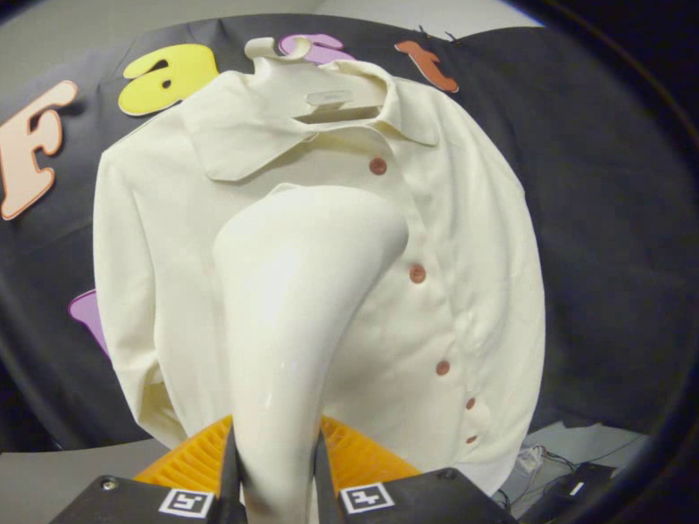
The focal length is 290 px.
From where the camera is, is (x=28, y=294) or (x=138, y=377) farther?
(x=28, y=294)

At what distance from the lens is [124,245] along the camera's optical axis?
16.2cm

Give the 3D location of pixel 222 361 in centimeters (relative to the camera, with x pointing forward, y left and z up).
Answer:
(17.5, 8.5, -7.8)

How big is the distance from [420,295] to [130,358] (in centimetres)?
22.2

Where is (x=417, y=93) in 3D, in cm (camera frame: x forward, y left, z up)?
(25.2, -8.4, 20.2)

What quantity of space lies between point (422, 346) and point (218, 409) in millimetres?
172

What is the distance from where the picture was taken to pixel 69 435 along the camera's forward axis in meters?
0.32

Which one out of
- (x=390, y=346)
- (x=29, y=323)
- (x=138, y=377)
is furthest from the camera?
(x=29, y=323)

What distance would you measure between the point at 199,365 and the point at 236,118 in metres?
0.21

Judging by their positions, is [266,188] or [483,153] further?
[483,153]

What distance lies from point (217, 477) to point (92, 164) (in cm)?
64.3

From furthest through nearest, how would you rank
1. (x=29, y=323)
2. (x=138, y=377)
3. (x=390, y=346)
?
(x=29, y=323) → (x=390, y=346) → (x=138, y=377)

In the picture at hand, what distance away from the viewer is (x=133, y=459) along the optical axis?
0.709 feet

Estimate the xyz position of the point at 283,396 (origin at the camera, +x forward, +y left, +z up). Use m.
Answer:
(0.093, 0.022, -0.055)

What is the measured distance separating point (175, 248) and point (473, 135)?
0.32 meters

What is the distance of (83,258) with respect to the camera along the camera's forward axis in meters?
0.40

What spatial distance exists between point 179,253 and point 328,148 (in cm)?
13.6

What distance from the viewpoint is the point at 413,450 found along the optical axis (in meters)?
0.23

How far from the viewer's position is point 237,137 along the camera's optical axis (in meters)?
0.18

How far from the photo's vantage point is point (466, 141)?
0.880 feet

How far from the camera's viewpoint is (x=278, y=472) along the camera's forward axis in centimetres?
8.3

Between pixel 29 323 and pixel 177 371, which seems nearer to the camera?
pixel 177 371

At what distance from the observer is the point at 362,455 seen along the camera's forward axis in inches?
3.44
